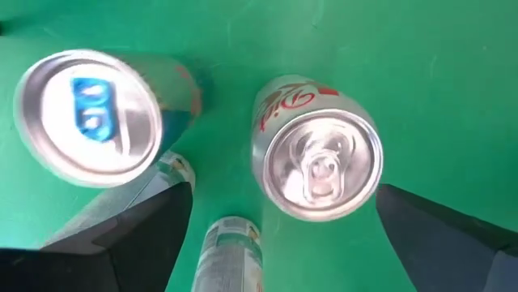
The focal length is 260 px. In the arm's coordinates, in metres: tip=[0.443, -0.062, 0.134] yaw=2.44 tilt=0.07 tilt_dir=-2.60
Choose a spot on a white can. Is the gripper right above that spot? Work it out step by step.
White can: at (229, 271)
Spot straight below the gripper: (278, 165)
Offset right in the picture ≈ -0.033 m
Offset up in the picture ≈ -0.092 m
Picture right, in the arm's axes = (cos(yaw), sin(yaw)) = (cos(2.44), sin(2.44)) = (-0.764, 0.645)
Picture up, in the arm's axes = (-sin(yaw), cos(yaw)) = (-0.645, -0.764)
Move = offset right × picture right + offset up × picture up = -0.033 × (-0.764, 0.645) + (-0.092) × (-0.645, -0.764) = (0.085, 0.049) m
New position = tip + move = (0.443, -0.062) + (0.085, 0.049) = (0.528, -0.013) m
Length of the move = √(0.085² + 0.049²) = 0.098 m
Lined up (within 0.02 m)? 0.098 ≥ 0.02, so no
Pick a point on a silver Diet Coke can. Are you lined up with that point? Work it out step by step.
Silver Diet Coke can: at (317, 151)
Spot straight below the gripper: (278, 165)
Offset right in the picture ≈ 0.021 m
Offset up in the picture ≈ 0.008 m
Picture right, in the arm's axes = (cos(yaw), sin(yaw)) = (cos(2.44), sin(2.44)) = (-0.764, 0.645)
Picture up, in the arm's axes = (-sin(yaw), cos(yaw)) = (-0.645, -0.764)
Move = offset right × picture right + offset up × picture up = 0.021 × (-0.764, 0.645) + 0.008 × (-0.645, -0.764) = (-0.021, 0.007) m
New position = tip + move = (0.443, -0.062) + (-0.021, 0.007) = (0.422, -0.055) m
Length of the move = √((-0.021)² + 0.007²) = 0.022 m
Lined up (within 0.02 m)? 0.022 ≥ 0.02, so no
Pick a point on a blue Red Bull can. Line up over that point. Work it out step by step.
Blue Red Bull can: at (108, 106)
Spot straight below the gripper: (278, 165)
Offset right in the picture ≈ -0.066 m
Offset up in the picture ≈ 0.037 m
Picture right, in the arm's axes = (cos(yaw), sin(yaw)) = (cos(2.44), sin(2.44)) = (-0.764, 0.645)
Picture up, in the arm's axes = (-sin(yaw), cos(yaw)) = (-0.645, -0.764)
Move = offset right × picture right + offset up × picture up = -0.066 × (-0.764, 0.645) + 0.037 × (-0.645, -0.764) = (0.027, -0.071) m
New position = tip + move = (0.443, -0.062) + (0.027, -0.071) = (0.470, -0.133) m
Length of the move = √(0.027² + (-0.071)²) = 0.076 m
Lined up to begin with (within 0.02 m)? 0.076 ≥ 0.02, so no
